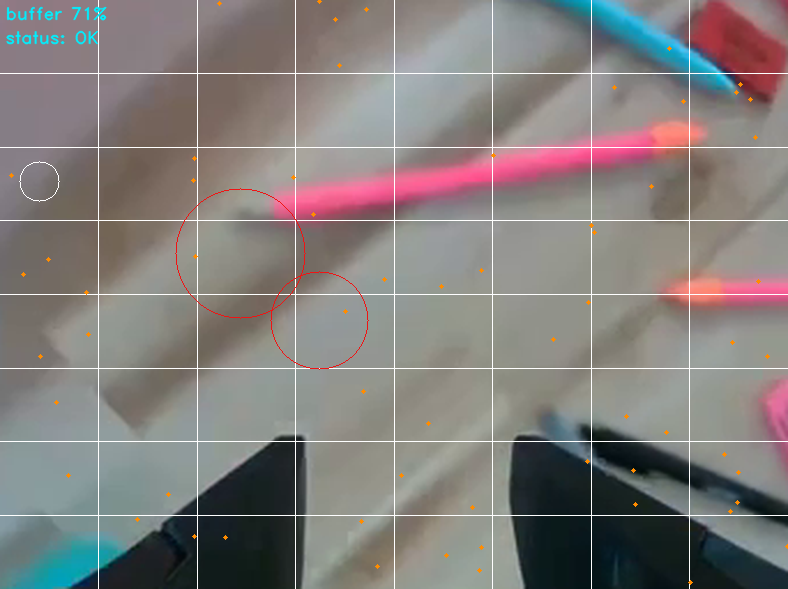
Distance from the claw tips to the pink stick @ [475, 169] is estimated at 18.6 cm.
